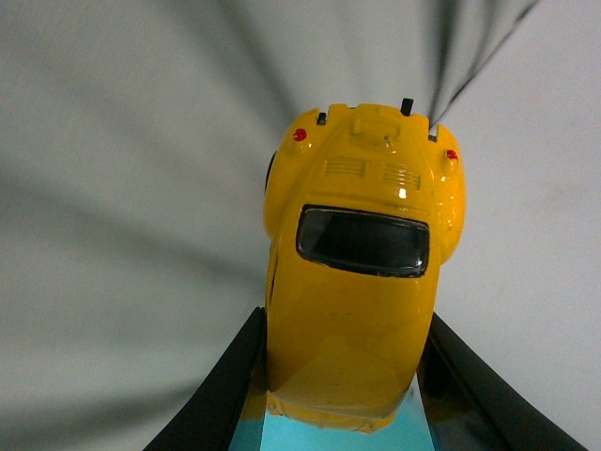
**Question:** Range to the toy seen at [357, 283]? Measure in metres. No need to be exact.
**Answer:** 0.07 m

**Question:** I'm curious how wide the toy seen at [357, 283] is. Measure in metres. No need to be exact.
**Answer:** 0.03 m

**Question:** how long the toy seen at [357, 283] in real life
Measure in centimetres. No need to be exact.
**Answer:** 8 cm

